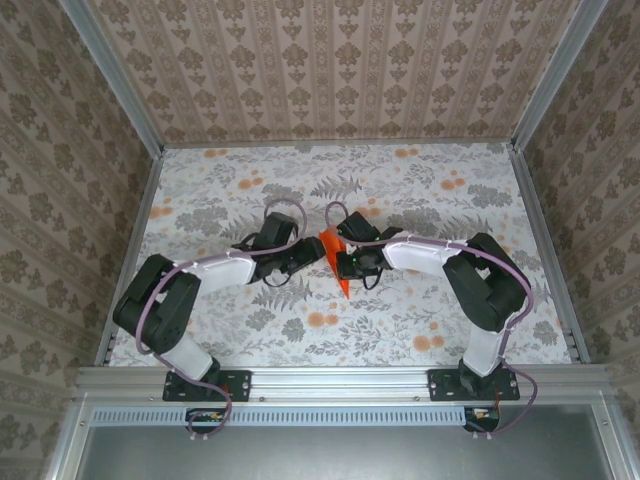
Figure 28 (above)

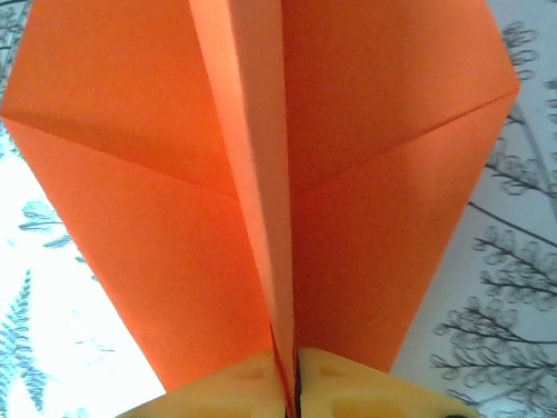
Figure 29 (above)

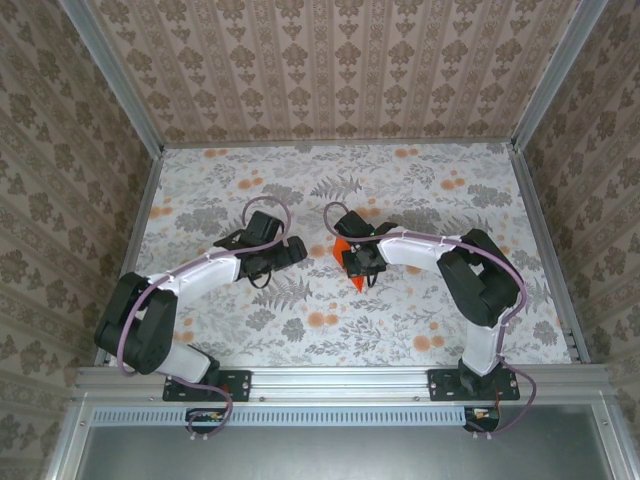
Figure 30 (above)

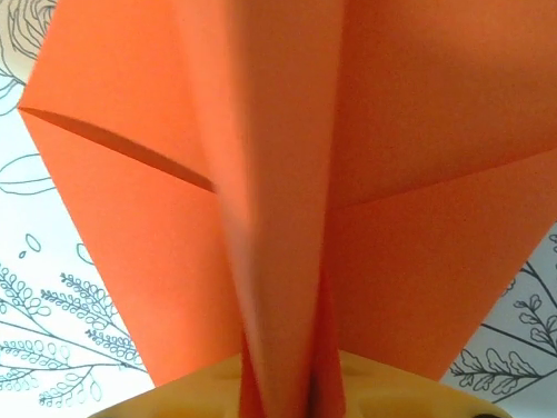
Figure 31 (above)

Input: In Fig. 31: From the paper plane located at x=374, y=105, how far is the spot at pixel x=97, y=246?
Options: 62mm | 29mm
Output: 62mm
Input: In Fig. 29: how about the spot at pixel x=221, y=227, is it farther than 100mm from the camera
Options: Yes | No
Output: No
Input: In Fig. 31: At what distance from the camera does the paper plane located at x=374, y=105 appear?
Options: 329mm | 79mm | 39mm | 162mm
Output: 79mm
